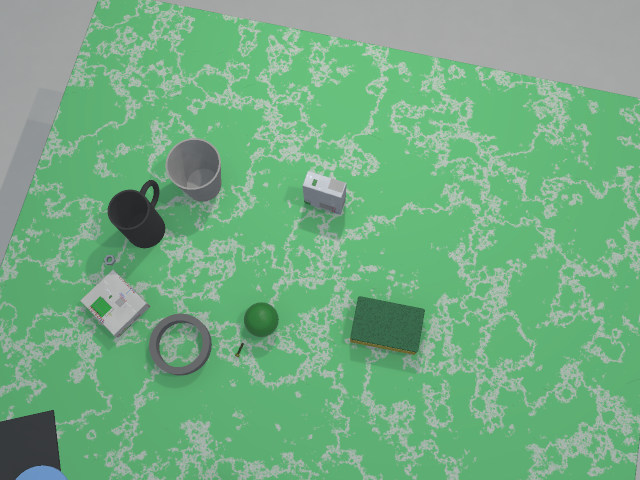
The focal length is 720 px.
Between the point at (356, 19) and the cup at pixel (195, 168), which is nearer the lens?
the cup at pixel (195, 168)
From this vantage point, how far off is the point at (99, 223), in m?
1.25 m
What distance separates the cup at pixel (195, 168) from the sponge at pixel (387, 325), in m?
0.43 m
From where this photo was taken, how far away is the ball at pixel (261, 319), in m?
1.15 m
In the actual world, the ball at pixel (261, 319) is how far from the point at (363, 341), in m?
0.17 m
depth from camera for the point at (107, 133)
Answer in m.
1.30 m
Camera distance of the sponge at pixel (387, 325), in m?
1.16 m
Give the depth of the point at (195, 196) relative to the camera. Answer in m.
1.22 m
